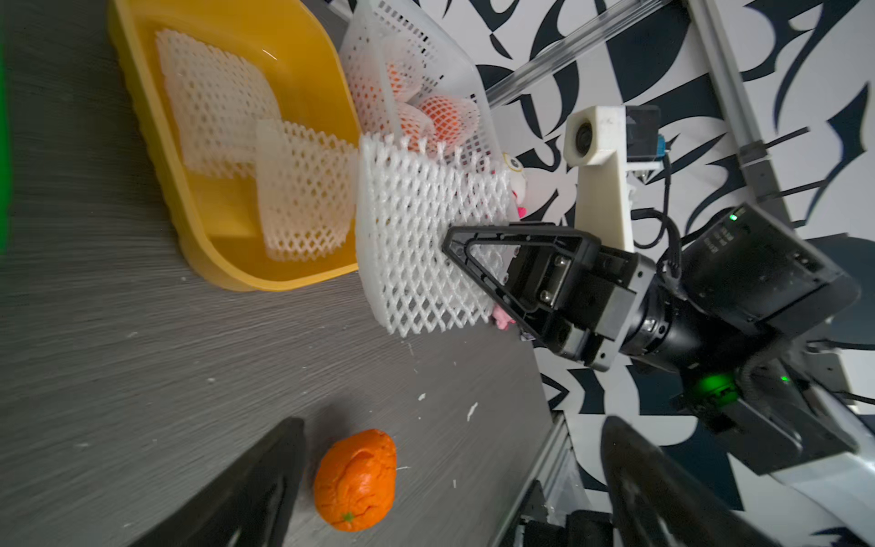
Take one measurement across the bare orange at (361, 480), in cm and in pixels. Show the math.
Actual size ≈ 6.3 cm
Opposite edges: (313, 480), (395, 480)
Size in the image = 395 - 313 = 82 px
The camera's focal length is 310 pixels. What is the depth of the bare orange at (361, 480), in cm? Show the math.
Depth = focal length * actual size / size in the image = 310 * 6.3 / 82 = 23.8 cm
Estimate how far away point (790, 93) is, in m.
0.464
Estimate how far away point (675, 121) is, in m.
0.558
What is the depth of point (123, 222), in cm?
20.0
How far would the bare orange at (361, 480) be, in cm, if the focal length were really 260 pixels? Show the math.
Depth = focal length * actual size / size in the image = 260 * 6.3 / 82 = 20.0 cm
